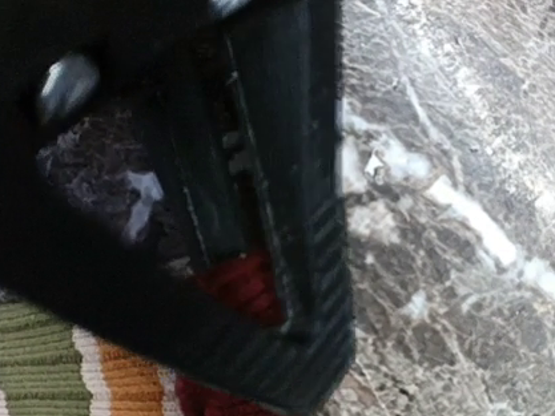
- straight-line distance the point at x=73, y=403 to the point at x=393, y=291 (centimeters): 8.1
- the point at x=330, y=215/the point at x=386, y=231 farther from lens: point at x=386, y=231
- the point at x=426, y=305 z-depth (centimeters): 9.1
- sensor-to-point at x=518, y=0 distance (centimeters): 8.6
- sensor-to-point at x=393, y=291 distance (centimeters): 9.2
